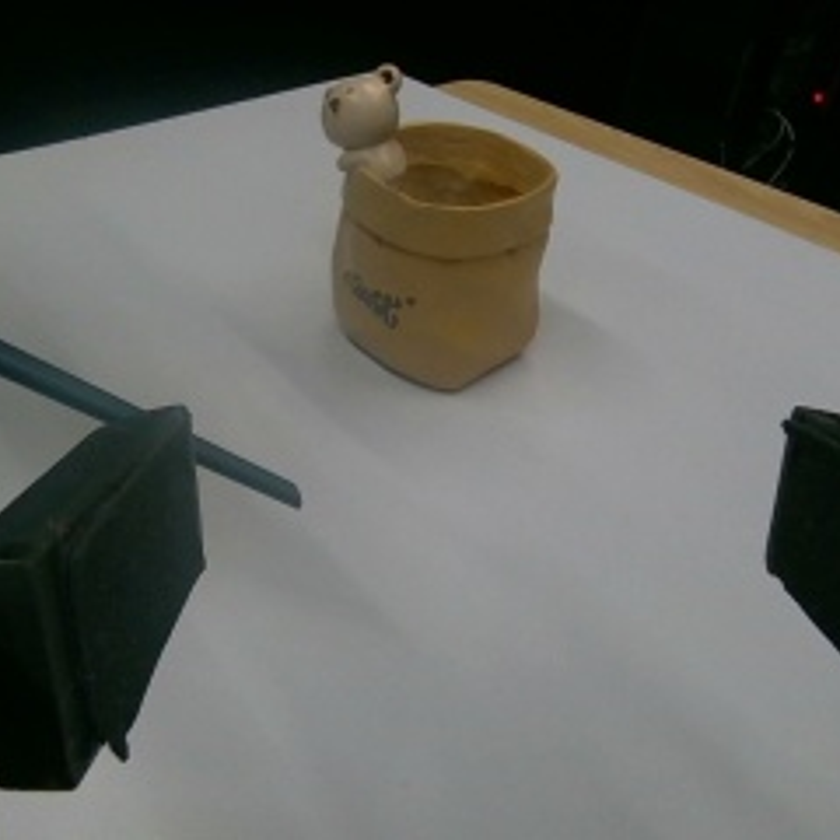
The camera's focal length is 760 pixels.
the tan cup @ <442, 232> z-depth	25.0 centimetres.
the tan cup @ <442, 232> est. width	7.4 centimetres.
